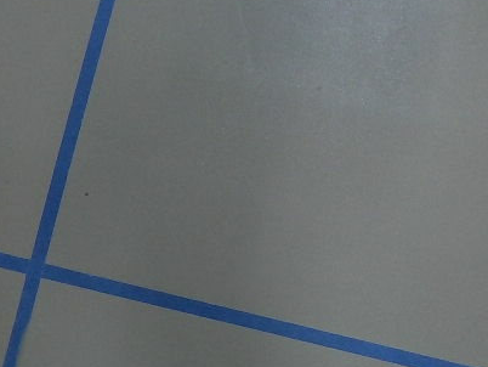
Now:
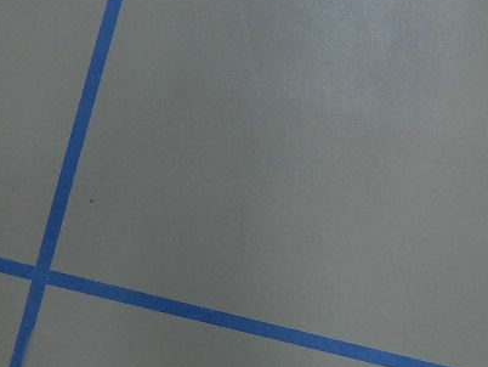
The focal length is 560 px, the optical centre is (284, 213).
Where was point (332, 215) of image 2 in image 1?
[329, 208]
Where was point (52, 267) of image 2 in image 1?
[47, 261]
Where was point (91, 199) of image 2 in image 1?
[86, 192]
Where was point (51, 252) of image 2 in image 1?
[46, 245]
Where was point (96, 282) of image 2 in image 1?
[91, 276]
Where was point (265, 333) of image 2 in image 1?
[261, 327]
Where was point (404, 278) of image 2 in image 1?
[402, 272]
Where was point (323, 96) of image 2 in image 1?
[320, 88]
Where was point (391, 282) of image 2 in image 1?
[388, 275]
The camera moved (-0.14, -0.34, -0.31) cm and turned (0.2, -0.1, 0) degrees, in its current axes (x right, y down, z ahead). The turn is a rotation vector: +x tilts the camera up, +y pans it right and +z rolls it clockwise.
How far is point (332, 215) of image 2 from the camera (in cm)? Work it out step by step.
Match in image 1: (329, 208)
Lens distortion: small
With the camera's turn undone = (329, 208) rotated by (-0.2, 0.1, 0) degrees = (330, 210)
Disparity in y = 210 − 215 = -5 px, too small to triangulate
Depth ≈ 38.9 cm
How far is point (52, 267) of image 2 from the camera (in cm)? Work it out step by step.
Match in image 1: (47, 261)
Lens distortion: small
With the camera's turn undone = (47, 261) rotated by (-0.2, 0.1, 0) degrees = (48, 263)
Disparity in x = 48 − 52 = -4 px, too small to triangulate
Depth ≈ 38.5 cm
